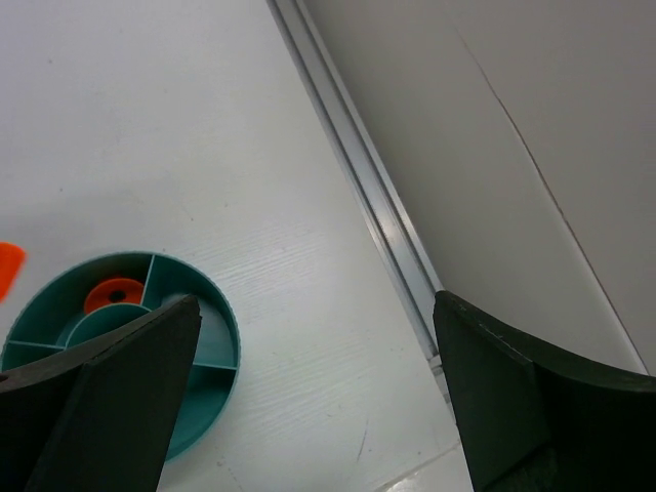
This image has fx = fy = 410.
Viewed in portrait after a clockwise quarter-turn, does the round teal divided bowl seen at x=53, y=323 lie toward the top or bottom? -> top
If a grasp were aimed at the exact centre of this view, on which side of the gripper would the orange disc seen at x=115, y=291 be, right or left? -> left
